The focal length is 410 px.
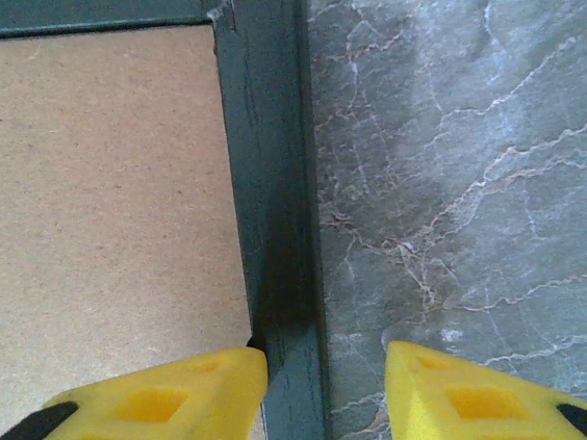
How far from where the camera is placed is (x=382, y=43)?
0.260ft

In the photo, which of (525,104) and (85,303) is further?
(85,303)

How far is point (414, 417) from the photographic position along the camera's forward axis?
0.231 feet

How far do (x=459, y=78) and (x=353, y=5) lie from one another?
0.085 feet

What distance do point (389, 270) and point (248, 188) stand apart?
3.9 cm

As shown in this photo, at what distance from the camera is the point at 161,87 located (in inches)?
3.45

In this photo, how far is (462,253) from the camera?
0.09 m

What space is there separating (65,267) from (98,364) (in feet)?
0.10

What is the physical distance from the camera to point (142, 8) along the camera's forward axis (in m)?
0.08

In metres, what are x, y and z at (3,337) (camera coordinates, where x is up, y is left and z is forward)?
(-0.032, 0.079, 0.115)

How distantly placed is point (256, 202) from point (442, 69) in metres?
0.05

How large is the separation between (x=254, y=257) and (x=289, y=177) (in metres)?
0.02

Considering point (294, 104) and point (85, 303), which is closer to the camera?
point (294, 104)

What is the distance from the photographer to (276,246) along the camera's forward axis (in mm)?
94

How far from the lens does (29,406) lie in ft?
0.41

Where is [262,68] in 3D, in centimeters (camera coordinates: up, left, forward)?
(3.1, 0.6, 8.2)

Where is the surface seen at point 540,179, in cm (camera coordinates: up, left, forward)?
(0.9, -5.4, 8.5)

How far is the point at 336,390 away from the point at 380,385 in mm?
12

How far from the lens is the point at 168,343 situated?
0.11 metres

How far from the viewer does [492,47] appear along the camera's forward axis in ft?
0.25

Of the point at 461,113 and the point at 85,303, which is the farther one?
the point at 85,303
